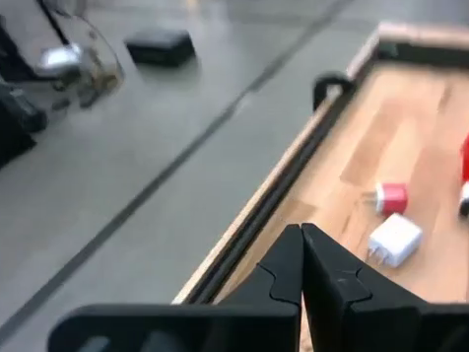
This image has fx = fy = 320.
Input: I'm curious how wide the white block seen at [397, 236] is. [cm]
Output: 5.1
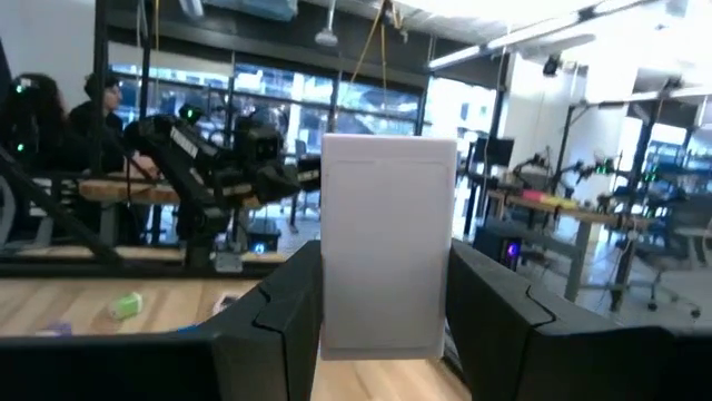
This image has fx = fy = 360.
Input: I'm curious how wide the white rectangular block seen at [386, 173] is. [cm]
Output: 3.4
